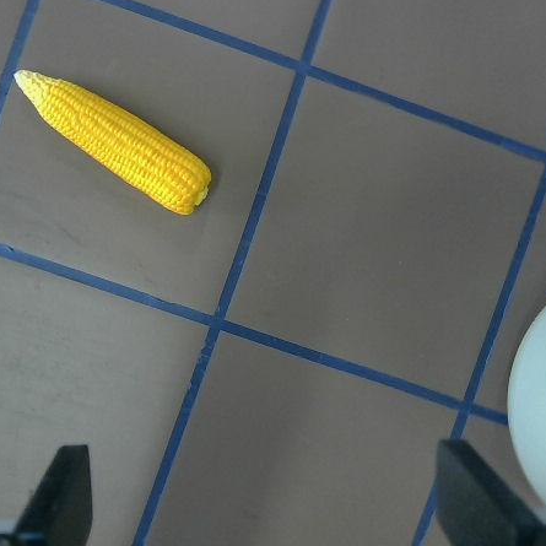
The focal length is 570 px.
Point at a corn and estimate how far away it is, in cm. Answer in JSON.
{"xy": [122, 141], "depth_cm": 44.7}
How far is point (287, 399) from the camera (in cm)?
50.6
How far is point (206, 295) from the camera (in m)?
0.500
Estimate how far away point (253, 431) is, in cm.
50.4
